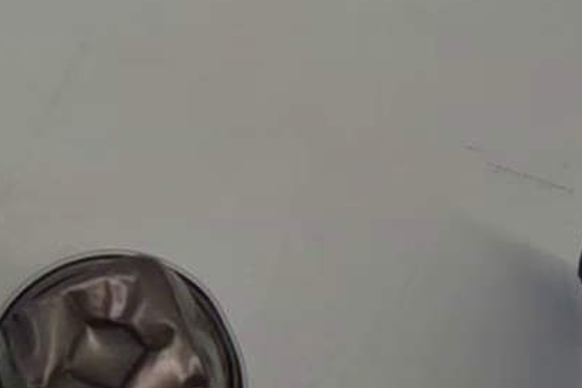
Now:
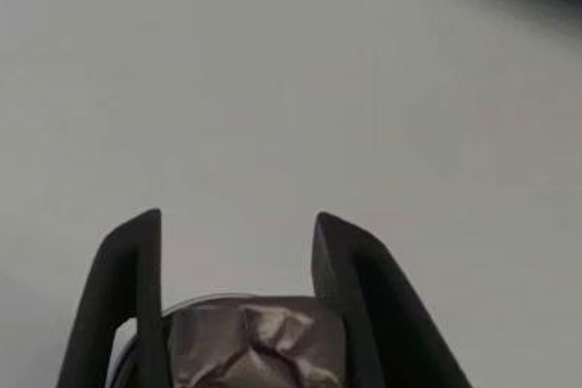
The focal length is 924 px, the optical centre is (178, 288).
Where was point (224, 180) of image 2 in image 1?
[312, 24]
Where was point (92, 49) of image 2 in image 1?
out of view
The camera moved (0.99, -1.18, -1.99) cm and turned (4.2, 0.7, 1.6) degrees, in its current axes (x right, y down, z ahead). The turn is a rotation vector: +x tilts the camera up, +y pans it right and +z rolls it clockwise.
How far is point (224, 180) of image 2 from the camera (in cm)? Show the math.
Match in image 1: (312, 24)
Lens distortion: small
Corrected for the turn = (312, 24) rotated by (-4.2, -0.7, -1.6) degrees = (292, 93)
Parallax in y = 93 - 180 = -87 px
Pixels from centre = 93 - 288 = -195 px
Depth = (focal length * move down - pixels from centre * move ahead) / parallax = (924 * (-1.18) - (-195) * (-1.99)) / (-87) = (-1090.32 - 388.05) / (-87) = -1478.37 / (-87) = 17.0 cm
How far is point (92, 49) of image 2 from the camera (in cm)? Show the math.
Match in image 1: out of view, so can't triangulate
Estimated depth ≈ 17.5 cm
